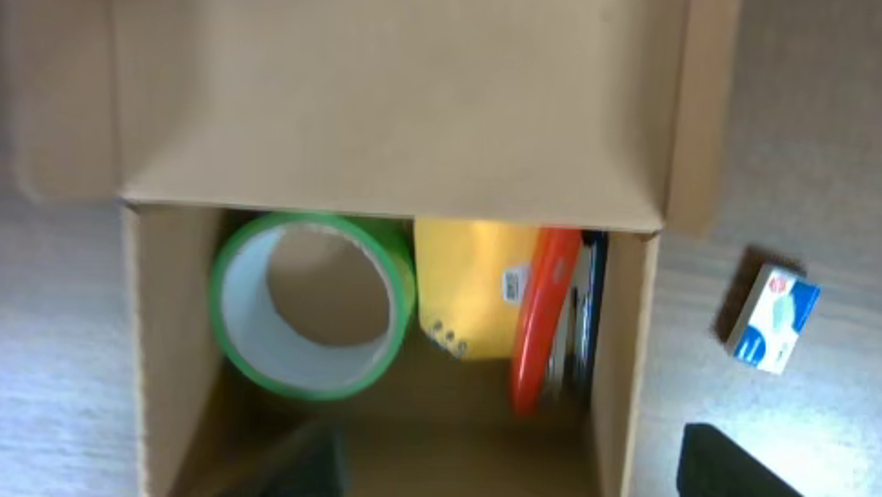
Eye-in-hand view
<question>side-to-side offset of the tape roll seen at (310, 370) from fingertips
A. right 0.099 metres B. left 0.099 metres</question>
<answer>B. left 0.099 metres</answer>
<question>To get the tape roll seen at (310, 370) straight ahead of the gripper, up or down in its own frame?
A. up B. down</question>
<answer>B. down</answer>
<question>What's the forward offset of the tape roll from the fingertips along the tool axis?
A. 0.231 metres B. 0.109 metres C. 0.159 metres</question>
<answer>C. 0.159 metres</answer>
